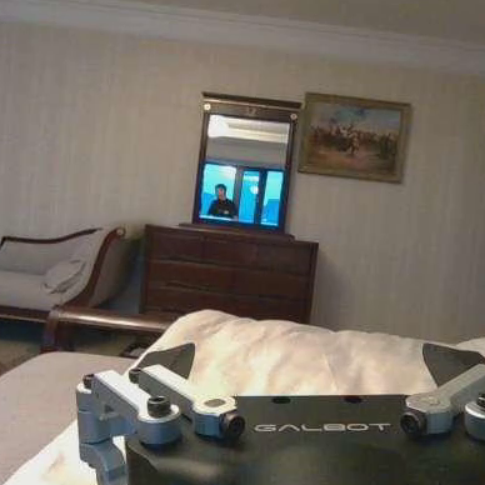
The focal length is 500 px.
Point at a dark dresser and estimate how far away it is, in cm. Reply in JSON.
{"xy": [244, 274], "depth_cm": 327.9}
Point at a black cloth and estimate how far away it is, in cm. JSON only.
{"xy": [224, 208], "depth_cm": 374.0}
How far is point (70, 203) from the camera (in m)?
3.737
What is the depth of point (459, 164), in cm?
379.5
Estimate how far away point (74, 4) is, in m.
3.647
